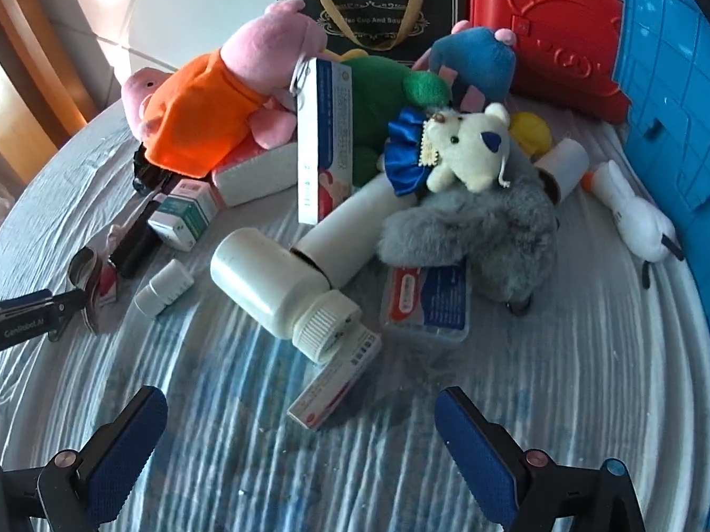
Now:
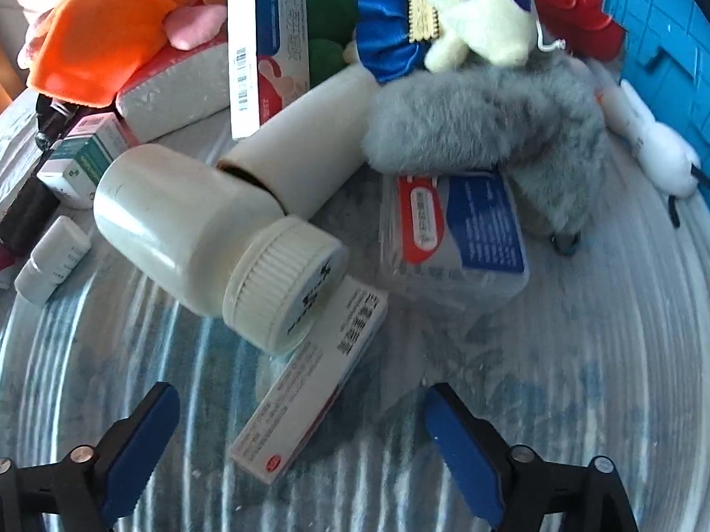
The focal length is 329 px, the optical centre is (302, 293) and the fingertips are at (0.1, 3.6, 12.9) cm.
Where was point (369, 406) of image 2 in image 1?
[367, 397]
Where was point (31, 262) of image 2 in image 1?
[150, 288]
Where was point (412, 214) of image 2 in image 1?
[400, 291]
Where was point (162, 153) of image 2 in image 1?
[259, 238]
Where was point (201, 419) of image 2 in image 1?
[268, 397]
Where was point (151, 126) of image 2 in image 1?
[236, 195]
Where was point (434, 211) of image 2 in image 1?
[414, 289]
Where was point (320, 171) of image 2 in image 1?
[352, 257]
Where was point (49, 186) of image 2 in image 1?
[157, 231]
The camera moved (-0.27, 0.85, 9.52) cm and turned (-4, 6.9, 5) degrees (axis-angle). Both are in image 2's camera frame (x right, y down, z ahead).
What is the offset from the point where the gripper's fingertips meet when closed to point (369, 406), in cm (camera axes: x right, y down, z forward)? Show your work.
Match in image 1: (367, 397)
Lens distortion: small
Corrected for the turn = (367, 397) rotated by (4, -6.9, -5) degrees = (333, 367)
Disparity in y = 367 - 406 = -39 px
Pixels from centre = 367 - 293 = 74 px
Depth = (focal length * move down - pixels from centre * move ahead) / disparity = (329 * 0.85 - 74 * 9.52) / (-39) = (279.65 - 704.48) / (-39) = -424.83 / (-39) = 10.9 cm
Right of the camera ~ 2.4 cm
Down from the camera ~ 4.0 cm
From the fingertips = (right, down, depth) - fingertips = (2.4, 4.0, 10.9) - (0.1, 3.6, 12.9) = (2.3, 0.4, -2.0) cm
Between the fingers? maybe
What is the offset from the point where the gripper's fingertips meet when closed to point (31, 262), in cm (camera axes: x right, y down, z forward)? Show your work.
Match in image 1: (150, 288)
Lens distortion: too large to triangulate
Estimated depth ~ 13.7 cm
Right of the camera ~ -15.2 cm
Down from the camera ~ -1.8 cm
From the fingertips = (right, down, depth) - fingertips = (-15.2, -1.8, 13.7) - (0.1, 3.6, 12.9) = (-15.3, -5.4, 0.8) cm
Between the fingers? no
